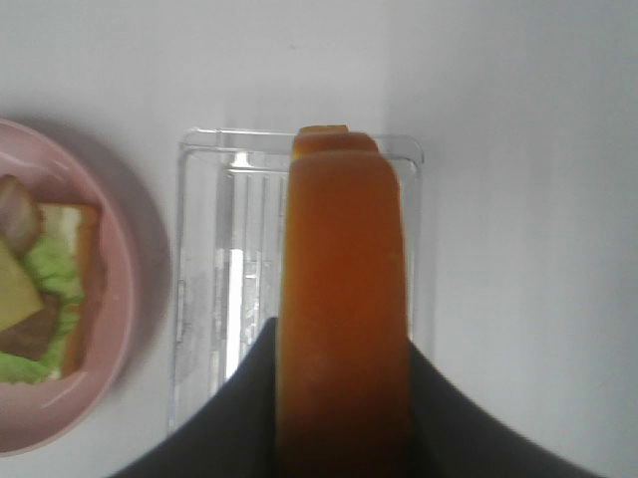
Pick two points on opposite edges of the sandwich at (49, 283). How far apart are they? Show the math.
Physical span ≈ 10.7 cm
Endpoints: (49, 203), (49, 378)
Span in the image = 378 - 203 = 175 px
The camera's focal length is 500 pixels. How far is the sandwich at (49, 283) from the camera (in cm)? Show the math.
Distance from the camera = focal length × physical span / span in the image = 500 × 10.7 / 175 = 30.6 cm
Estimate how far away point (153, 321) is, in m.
0.330
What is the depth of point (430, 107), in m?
0.311
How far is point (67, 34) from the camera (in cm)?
32.6
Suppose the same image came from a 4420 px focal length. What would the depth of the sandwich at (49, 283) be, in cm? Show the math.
Distance from the camera = focal length × physical span / span in the image = 4420 × 10.7 / 175 = 270.3 cm
